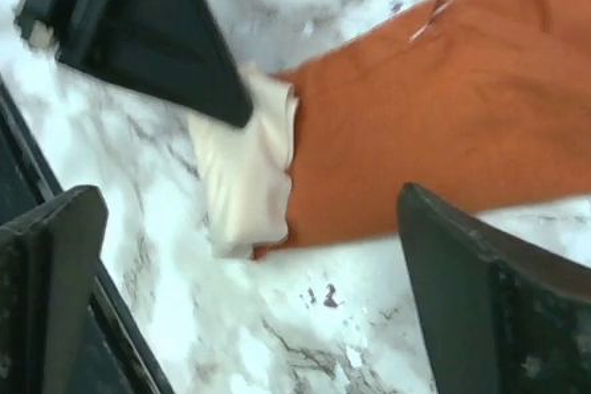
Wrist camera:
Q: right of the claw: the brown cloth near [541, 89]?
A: Yes.
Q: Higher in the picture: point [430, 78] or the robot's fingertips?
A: Point [430, 78].
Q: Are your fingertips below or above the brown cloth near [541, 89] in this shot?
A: Below.
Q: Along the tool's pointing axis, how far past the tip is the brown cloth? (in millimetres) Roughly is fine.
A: 53 mm.
